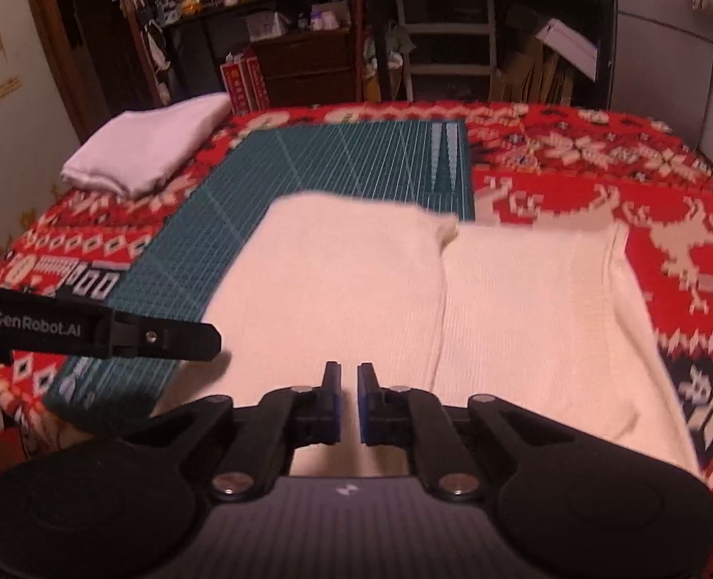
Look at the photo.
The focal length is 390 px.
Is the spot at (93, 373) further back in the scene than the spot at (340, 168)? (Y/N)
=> N
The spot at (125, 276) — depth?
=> 0.319 m
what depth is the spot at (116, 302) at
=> 0.294 m
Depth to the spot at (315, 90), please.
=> 1.688 m
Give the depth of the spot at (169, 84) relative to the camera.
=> 1.753 m
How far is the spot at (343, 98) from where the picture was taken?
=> 1.666 m
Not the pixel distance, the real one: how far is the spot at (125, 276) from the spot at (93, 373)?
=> 0.112 m
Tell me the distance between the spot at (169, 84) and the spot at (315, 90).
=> 0.872 m
